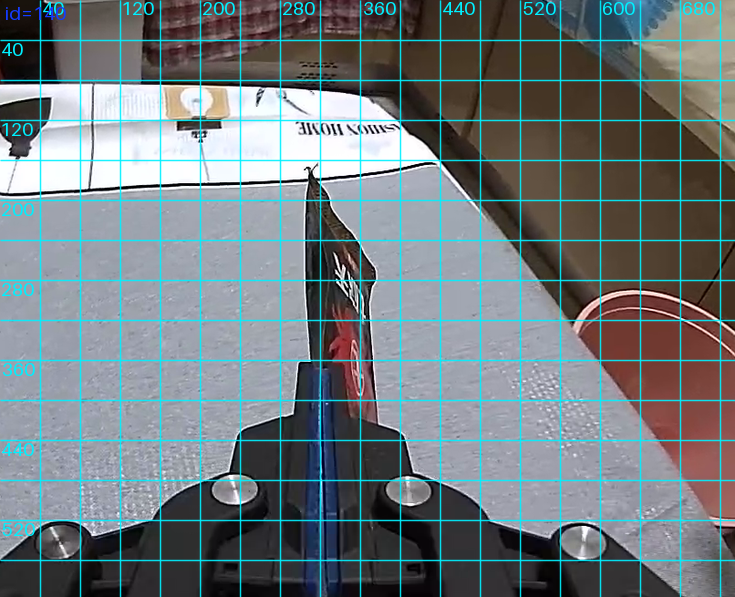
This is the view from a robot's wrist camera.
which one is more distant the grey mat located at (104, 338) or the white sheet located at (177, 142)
The more distant is the white sheet.
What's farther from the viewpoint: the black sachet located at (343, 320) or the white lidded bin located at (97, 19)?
The white lidded bin.
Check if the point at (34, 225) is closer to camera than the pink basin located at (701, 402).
Yes.
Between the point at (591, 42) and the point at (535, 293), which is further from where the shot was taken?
Probably the point at (591, 42).
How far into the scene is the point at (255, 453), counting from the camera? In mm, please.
96 mm.
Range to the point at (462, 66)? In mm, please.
1042 mm.
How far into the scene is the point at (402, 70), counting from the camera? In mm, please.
1284 mm, roughly.
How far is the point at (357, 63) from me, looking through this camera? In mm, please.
I'd say 1303 mm.
